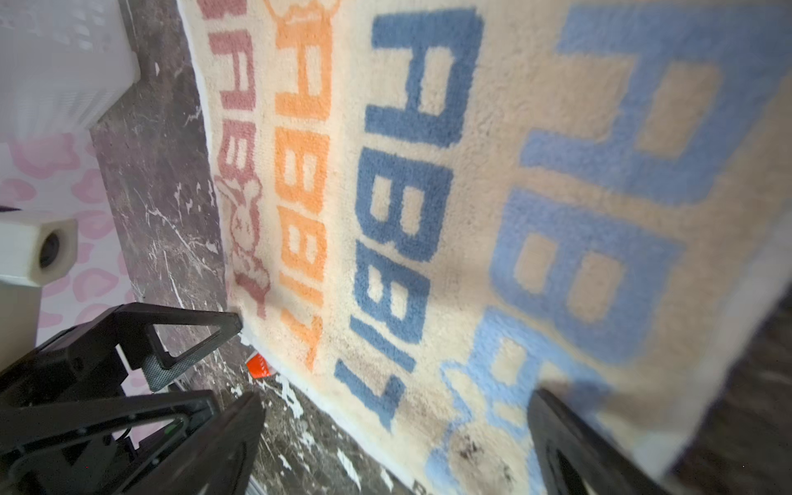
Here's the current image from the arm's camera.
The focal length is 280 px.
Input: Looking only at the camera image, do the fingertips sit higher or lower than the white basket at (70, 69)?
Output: lower
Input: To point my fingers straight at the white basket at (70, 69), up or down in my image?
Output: up
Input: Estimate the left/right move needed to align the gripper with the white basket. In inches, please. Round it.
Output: left: 10
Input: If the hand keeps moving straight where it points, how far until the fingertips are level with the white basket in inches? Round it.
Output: 8
